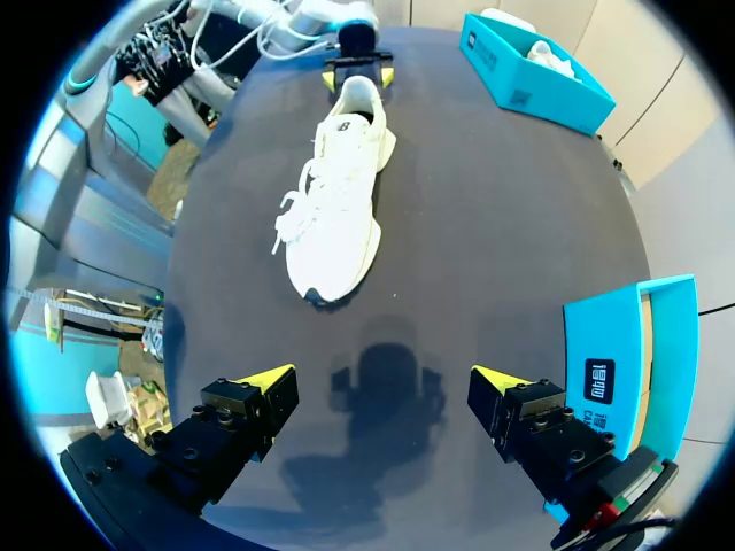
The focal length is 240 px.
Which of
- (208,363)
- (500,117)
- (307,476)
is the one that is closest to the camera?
(307,476)

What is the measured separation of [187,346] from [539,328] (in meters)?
0.516

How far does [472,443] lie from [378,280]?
0.246 metres

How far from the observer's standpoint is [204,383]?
265 millimetres

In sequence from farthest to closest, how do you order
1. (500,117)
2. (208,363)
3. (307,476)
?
(500,117) > (208,363) > (307,476)

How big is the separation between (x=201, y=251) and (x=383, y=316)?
0.308 meters

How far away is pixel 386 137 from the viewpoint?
0.317m

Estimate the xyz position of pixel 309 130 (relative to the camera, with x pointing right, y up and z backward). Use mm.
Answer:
(-132, 270, -354)

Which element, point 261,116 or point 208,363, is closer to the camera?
point 208,363

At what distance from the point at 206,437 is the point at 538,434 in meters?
0.099

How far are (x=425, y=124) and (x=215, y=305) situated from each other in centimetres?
44.5

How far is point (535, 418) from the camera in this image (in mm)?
61

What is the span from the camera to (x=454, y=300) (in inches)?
11.23

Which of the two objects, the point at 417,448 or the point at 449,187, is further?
the point at 449,187

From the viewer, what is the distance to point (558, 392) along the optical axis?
6.5cm

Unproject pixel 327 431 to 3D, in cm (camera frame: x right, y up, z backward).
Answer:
(-7.0, -18.5, -25.3)

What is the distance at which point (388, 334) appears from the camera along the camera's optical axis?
10.97 inches

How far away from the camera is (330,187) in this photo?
0.246 meters

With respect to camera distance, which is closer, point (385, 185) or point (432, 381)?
point (432, 381)

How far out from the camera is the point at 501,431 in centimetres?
7.2

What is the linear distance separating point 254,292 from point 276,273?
4.1 cm

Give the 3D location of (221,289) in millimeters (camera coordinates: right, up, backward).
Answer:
(-237, -11, -295)

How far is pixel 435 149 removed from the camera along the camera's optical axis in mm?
336
